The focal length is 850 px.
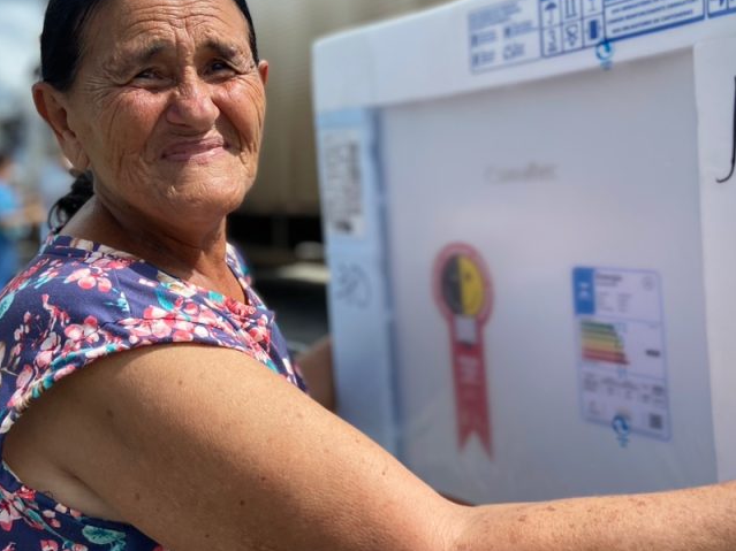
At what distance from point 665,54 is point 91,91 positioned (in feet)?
2.37

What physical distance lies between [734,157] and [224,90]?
639mm

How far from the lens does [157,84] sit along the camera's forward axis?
3.51ft

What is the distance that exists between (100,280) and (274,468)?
0.31 metres

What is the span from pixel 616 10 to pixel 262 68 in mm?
504

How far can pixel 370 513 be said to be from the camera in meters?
0.89

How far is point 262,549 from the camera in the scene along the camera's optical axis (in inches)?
35.9

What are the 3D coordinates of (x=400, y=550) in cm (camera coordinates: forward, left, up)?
(89, -3, -28)

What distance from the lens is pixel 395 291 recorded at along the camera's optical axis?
5.19 ft

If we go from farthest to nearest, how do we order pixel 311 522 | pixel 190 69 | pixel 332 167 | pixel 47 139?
pixel 47 139 > pixel 332 167 > pixel 190 69 > pixel 311 522

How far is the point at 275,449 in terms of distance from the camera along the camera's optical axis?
89cm

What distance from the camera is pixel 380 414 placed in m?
1.63

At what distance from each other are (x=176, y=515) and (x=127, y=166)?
0.44 m

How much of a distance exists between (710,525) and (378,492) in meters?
0.34

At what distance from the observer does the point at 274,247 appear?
28.1ft

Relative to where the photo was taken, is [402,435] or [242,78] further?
[402,435]

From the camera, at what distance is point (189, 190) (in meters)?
1.09

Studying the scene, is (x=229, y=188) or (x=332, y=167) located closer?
(x=229, y=188)

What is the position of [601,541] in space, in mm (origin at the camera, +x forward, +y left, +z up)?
(887, -237, -269)

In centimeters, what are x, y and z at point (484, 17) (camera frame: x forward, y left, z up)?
(127, -18, 39)

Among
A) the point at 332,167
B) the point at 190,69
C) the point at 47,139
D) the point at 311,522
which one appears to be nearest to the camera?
the point at 311,522

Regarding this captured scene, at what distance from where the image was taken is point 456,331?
4.80ft

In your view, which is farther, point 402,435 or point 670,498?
point 402,435
